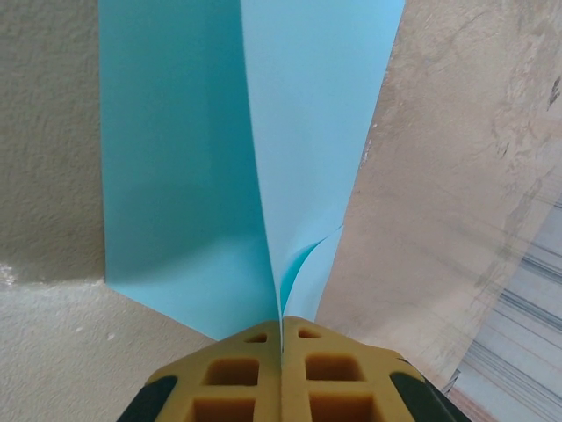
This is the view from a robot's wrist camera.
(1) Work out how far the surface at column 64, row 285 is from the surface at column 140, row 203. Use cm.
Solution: 2.8 centimeters
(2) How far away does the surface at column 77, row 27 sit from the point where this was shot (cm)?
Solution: 6.5 centimeters
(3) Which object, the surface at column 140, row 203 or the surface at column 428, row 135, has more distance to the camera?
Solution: the surface at column 428, row 135
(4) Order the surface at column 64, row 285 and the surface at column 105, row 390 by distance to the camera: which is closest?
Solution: the surface at column 64, row 285
